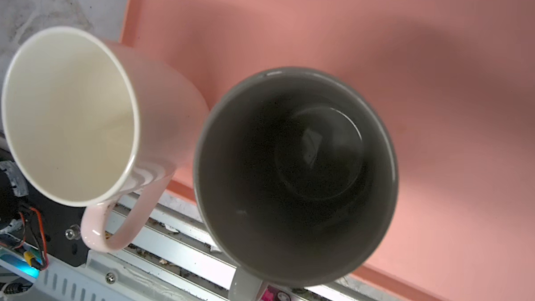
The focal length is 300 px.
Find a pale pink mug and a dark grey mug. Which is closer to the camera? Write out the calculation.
Pale pink mug: pixel (73, 114), depth ≈ 18.2 cm
Dark grey mug: pixel (295, 175), depth ≈ 22.8 cm
Depths: 18.2 < 22.8
Closer to the camera: pale pink mug
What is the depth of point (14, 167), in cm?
27.9
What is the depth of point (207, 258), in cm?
26.1
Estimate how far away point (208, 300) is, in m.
0.27
